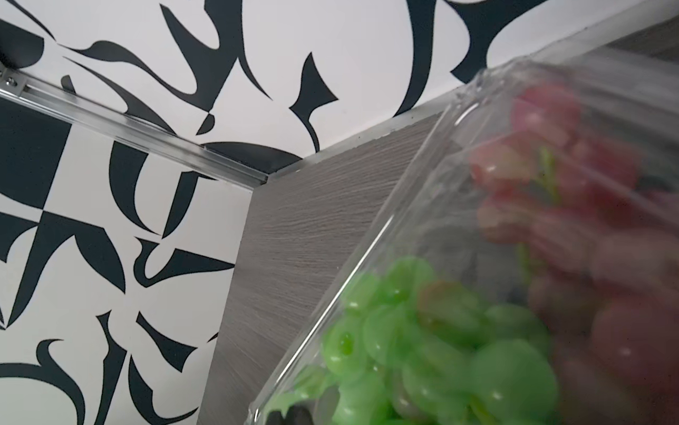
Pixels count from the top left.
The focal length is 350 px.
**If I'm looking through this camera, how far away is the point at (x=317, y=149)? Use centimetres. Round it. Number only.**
46

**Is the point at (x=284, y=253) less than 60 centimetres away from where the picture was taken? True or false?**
true

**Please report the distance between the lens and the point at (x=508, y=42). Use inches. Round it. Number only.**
9

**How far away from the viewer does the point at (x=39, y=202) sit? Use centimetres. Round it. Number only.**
46

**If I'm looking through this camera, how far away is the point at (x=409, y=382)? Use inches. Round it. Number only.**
4

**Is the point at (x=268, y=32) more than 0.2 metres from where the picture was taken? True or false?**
true

